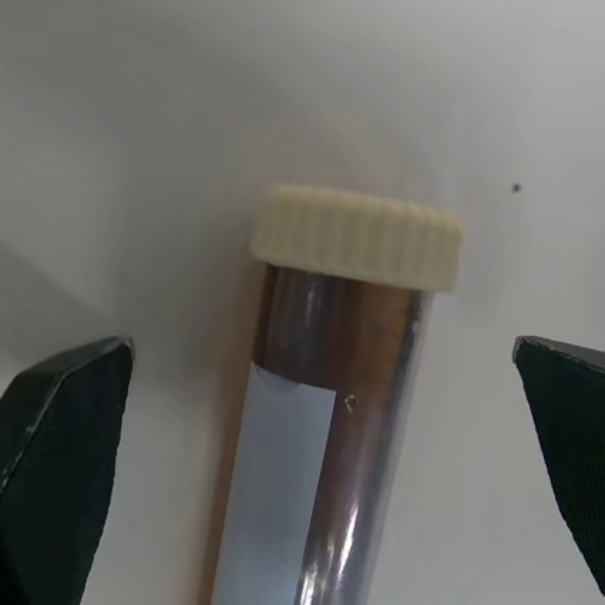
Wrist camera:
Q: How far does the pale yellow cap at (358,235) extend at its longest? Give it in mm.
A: 37 millimetres.
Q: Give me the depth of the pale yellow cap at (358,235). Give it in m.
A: Around 0.09 metres.
